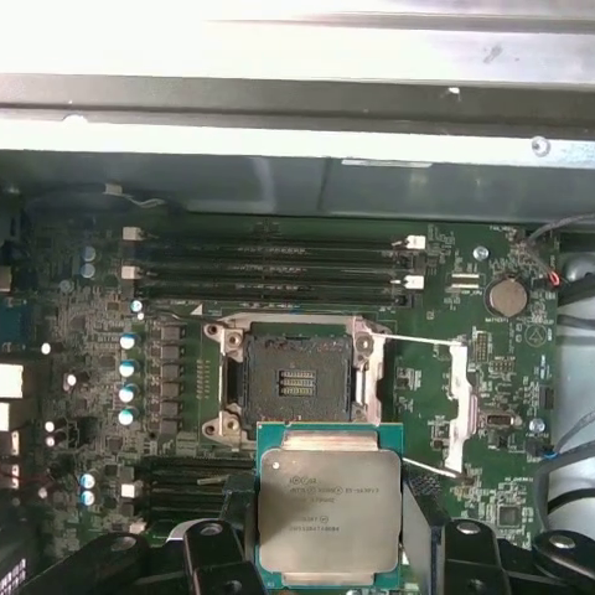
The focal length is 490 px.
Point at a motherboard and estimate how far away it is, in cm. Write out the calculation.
Pixel: (186, 331)
Endpoints: (47, 385), (554, 372)
Apparent span = √((554 - 47)² + (385 - 372)²) = 507 px
Actual span ≈ 28.5 cm
Distance = focal length · actual span / apparent span = 490 · 28.5 / 507 = 27.5 cm
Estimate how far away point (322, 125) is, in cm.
12.1
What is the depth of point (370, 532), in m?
0.144
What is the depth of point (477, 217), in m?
0.263
